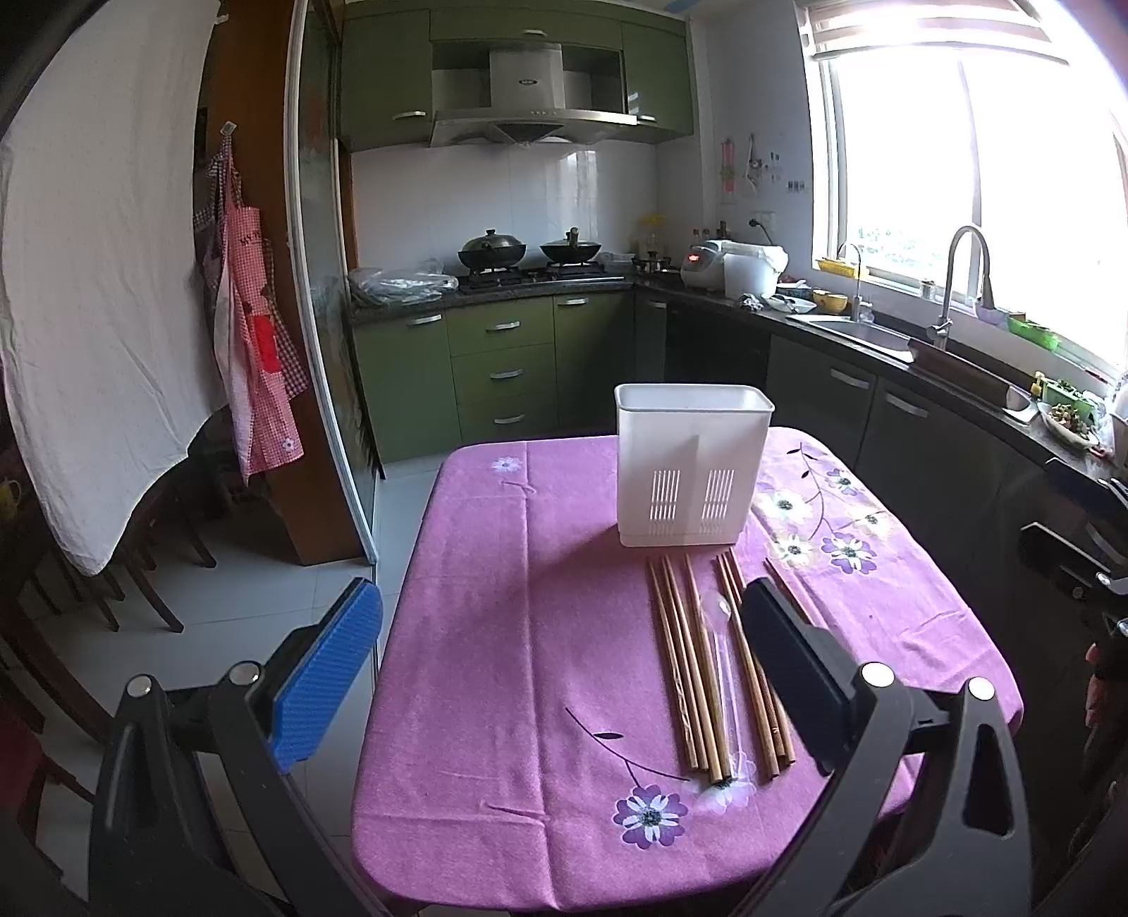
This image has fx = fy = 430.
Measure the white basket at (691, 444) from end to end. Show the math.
Physical size ≈ 16.5 cm
Opposite edges: (694, 384), (694, 544)
Size in pixels = 544 − 384 = 160 px
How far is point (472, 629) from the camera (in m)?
0.361
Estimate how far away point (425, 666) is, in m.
0.325
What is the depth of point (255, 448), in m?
1.036
